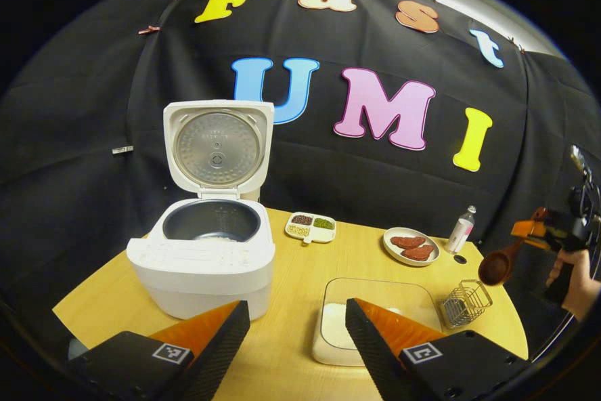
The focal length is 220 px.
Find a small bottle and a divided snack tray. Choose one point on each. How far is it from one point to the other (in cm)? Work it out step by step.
Small bottle: pixel (460, 229), depth ≈ 57.2 cm
Divided snack tray: pixel (310, 227), depth ≈ 68.2 cm
Difference in the image plane ≈ 51.1 cm
Depth difference = 68.2 − 57.2 = 11.0 cm
Total distance = √(difference in the image plane² + depth difference²) = √(51.1² + 11.0²) = 52.3 cm
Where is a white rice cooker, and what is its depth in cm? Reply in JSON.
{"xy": [204, 265], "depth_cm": 24.7}
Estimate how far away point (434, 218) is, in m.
0.757
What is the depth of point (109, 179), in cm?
66.6
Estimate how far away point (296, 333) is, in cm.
33.5
